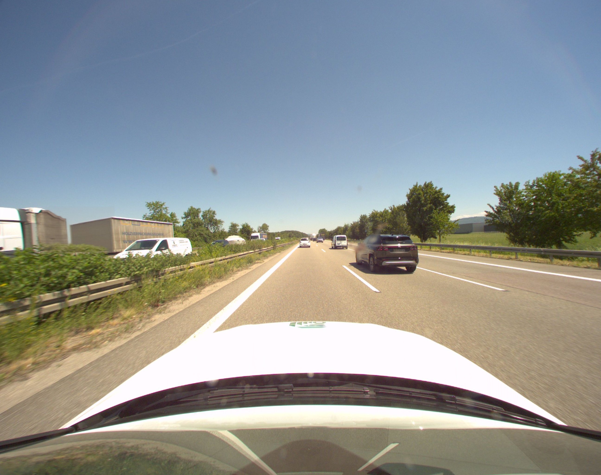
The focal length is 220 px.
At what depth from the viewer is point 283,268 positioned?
36.9 feet

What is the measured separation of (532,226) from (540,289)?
17.3 m

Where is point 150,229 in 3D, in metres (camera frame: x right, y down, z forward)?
(-15.79, -0.71, 23.00)

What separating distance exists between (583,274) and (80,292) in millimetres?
15373

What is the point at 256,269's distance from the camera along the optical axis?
11.3 metres

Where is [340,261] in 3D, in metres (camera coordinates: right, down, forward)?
(2.21, 1.58, 13.99)

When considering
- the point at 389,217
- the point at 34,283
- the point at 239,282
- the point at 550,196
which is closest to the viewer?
the point at 34,283

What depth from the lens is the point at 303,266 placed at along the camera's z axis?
1211cm

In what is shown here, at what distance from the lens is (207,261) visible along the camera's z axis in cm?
860

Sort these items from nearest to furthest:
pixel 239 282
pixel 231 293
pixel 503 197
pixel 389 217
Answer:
pixel 231 293 < pixel 239 282 < pixel 503 197 < pixel 389 217

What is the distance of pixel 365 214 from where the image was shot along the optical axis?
68727mm

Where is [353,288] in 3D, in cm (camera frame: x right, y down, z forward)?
(146, 153, 671)

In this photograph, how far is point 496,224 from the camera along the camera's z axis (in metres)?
20.7

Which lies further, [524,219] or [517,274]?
[524,219]

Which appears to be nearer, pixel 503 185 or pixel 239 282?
pixel 239 282

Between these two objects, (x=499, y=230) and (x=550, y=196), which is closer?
(x=550, y=196)

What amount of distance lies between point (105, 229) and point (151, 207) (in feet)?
87.9

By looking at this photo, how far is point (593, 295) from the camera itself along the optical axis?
5.56 metres

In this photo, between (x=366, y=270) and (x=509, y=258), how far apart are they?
11348 millimetres

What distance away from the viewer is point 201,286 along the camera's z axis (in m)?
7.21

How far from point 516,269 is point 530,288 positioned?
15.6ft

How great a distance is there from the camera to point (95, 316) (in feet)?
12.8

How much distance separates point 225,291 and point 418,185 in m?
38.1
